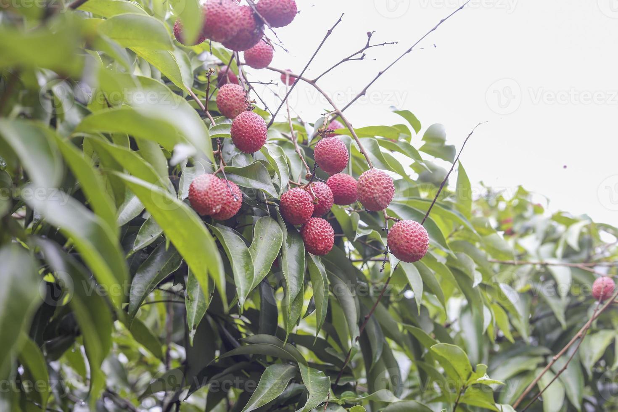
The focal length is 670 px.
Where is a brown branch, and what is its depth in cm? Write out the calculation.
Position in the image: (304, 70)
Edge pixels: (267, 126), (341, 14)
Size in pixels = √((341 − 267)² + (126 − 14)²) = 134 px
Physical size ≈ 12.3 cm
Depth = focal length × physical size ÷ size in pixels = 670 × 12.3 ÷ 134 = 61.5 cm
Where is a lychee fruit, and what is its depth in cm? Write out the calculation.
Position in the image: (245, 31)
Edge pixels: (237, 51), (252, 10)
Size in pixels = √((252 − 237)² + (51 − 10)²) = 44 px
Physical size ≈ 3.8 cm
Depth = focal length × physical size ÷ size in pixels = 670 × 3.8 ÷ 44 = 57.9 cm
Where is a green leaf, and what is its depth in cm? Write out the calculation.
Position in the image: (183, 232)
Edge pixels: (118, 173), (227, 302)
Size in pixels = √((227 − 118)² + (302 − 173)²) = 169 px
Physical size ≈ 10.9 cm
Depth = focal length × physical size ÷ size in pixels = 670 × 10.9 ÷ 169 = 43.2 cm
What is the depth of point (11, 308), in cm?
37.6
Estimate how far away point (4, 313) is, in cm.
37.4
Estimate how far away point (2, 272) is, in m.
0.38
